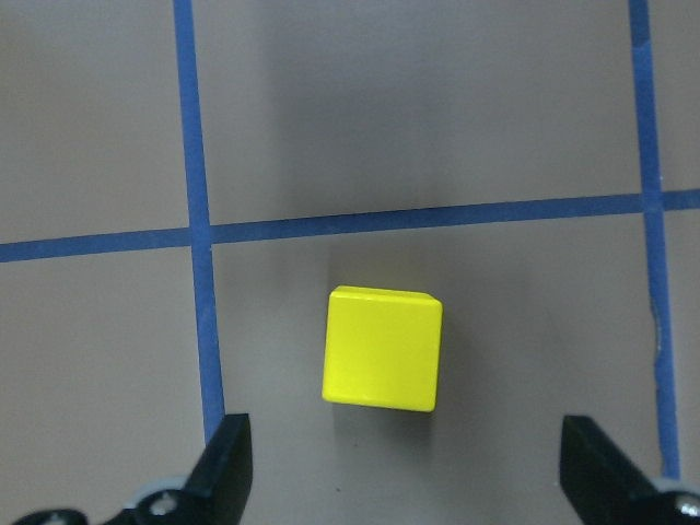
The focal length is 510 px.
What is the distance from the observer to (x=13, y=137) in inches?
10.98

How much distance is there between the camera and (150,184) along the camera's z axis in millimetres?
277

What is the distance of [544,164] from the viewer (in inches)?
10.59

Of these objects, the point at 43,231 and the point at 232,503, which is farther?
the point at 43,231

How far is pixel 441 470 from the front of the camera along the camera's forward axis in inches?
11.01

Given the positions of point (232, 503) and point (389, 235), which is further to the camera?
point (389, 235)

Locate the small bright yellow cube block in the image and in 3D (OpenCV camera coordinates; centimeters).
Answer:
(383, 347), at (1.1, 3.8, 22.6)

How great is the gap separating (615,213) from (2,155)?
332 millimetres

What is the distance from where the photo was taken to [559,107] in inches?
10.53

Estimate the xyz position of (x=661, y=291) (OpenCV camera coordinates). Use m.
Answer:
(0.160, 0.016, 0.270)

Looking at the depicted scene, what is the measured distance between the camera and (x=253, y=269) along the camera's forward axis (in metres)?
0.28

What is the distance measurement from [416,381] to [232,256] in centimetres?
12.1

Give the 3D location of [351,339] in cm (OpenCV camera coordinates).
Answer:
(-0.3, 3.5, 22.6)

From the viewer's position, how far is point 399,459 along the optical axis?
280 millimetres

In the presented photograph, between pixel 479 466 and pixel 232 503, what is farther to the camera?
pixel 479 466

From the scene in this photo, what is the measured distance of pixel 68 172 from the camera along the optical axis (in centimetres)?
27.9

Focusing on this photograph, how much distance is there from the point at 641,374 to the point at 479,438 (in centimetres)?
9.2

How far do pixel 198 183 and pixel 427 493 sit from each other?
0.691ft
